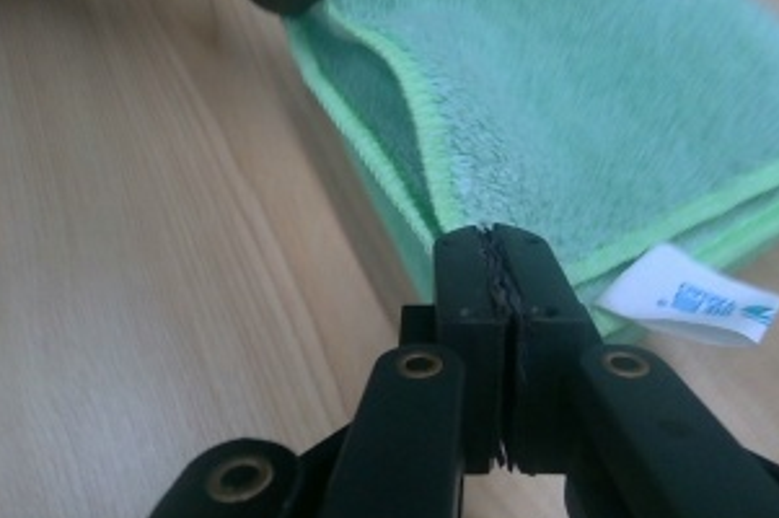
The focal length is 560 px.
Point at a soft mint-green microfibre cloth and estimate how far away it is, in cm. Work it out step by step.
Position in the image: (568, 91)
Edges: (379, 205), (757, 0)
Apparent size = sqrt((757 - 379)**2 + (205 - 0)**2) = 430 px
True size ~ 13.4 cm
Depth = focal length * true size / apparent size = 560 * 13.4 / 430 = 17.5 cm
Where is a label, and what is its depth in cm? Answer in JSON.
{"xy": [671, 293], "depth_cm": 12.2}
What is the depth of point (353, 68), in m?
0.164
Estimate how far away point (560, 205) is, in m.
0.145
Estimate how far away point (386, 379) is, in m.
0.069
